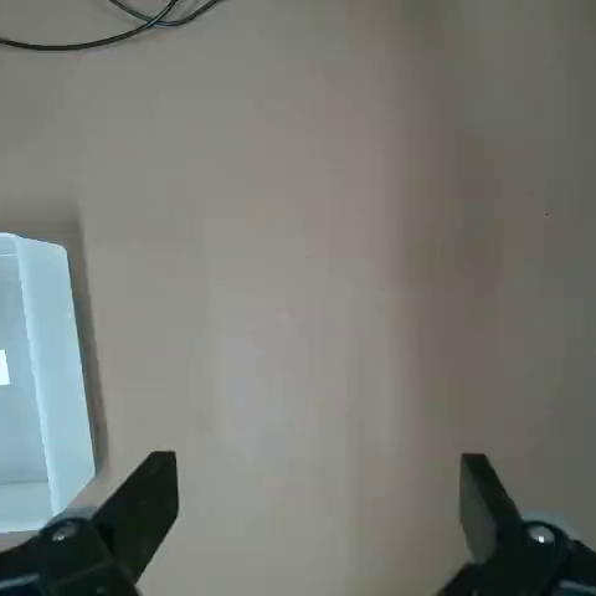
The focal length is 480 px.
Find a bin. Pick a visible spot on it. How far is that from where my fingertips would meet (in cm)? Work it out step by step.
Where the fingertips would meet: at (321, 461), depth ≈ 15.6 cm
Bin: at (3, 359), depth ≈ 61.1 cm
Forward = object depth − fingertip depth = 61.1 − 15.6 = 45.5 cm
Right of the fingertips ≈ -43.2 cm
Down from the fingertips ≈ 1.9 cm
Distance = √(forward² + right² + down²) = √(45.5² + (-43.2)² + 1.9²) = 62.8 cm
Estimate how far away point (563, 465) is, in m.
0.62
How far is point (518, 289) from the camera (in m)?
0.60
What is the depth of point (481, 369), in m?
0.61
